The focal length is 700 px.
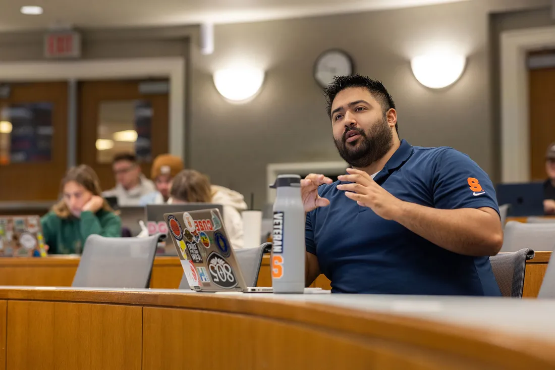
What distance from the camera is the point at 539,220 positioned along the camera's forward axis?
3516 millimetres

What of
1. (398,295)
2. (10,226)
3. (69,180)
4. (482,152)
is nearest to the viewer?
(398,295)

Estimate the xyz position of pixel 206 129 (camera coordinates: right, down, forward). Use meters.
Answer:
(-0.70, -0.54, 6.93)

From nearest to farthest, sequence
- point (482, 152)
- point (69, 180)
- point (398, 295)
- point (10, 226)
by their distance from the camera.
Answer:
point (398, 295), point (10, 226), point (69, 180), point (482, 152)

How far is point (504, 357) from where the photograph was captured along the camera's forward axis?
0.57m

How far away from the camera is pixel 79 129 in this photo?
7367 millimetres

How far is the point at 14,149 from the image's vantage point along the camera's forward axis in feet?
24.3

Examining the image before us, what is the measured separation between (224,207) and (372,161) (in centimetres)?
198

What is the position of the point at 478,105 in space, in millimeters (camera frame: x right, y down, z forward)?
(1760, -695, 6156)

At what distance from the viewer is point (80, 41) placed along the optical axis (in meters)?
7.24

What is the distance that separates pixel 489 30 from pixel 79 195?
12.6 feet

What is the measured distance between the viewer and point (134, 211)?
4449mm

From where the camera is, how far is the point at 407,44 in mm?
6355

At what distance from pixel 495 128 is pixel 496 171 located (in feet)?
1.26

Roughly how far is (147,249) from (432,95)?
420 cm

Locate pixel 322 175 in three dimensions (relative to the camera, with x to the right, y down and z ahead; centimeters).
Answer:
(11, -2, 166)

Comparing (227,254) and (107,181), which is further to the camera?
(107,181)

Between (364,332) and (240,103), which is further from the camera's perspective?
(240,103)

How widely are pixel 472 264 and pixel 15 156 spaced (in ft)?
21.6

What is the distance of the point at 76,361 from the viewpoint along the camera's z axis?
1.81m

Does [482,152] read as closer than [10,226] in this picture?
No

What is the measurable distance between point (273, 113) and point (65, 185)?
270cm

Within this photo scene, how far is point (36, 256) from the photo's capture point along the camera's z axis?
3748 mm
